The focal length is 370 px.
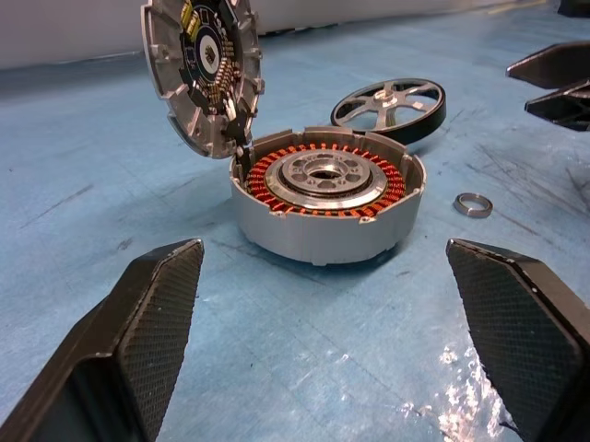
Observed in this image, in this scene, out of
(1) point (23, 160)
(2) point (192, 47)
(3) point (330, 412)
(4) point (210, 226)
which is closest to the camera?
(3) point (330, 412)

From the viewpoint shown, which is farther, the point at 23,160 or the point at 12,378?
the point at 23,160

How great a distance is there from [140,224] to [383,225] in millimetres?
128

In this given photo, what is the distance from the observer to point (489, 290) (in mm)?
83

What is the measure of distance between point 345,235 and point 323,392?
6.1 centimetres

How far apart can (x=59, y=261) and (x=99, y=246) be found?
18 mm

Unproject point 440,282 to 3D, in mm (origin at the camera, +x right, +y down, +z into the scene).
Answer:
(65, 27, 163)

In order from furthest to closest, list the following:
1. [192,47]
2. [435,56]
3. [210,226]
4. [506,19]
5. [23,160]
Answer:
1. [506,19]
2. [435,56]
3. [23,160]
4. [210,226]
5. [192,47]

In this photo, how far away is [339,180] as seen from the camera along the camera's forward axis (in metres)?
0.17

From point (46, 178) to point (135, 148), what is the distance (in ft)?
0.20

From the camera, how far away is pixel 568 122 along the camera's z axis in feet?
0.70

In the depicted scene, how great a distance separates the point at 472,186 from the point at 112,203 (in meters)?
0.22

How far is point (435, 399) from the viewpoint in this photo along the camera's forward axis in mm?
121

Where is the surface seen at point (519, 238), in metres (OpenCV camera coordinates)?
(0.116, 0.008, 0.187)

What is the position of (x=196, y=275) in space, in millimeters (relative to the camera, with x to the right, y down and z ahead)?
(-27, 14, 99)

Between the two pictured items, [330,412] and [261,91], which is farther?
[261,91]

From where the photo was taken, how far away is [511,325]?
0.08m

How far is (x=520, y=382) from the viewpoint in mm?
73

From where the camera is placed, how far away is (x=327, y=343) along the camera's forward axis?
13.8 cm

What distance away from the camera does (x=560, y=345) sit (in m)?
0.06

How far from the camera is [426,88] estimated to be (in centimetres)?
26.8

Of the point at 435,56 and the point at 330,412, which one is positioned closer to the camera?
the point at 330,412
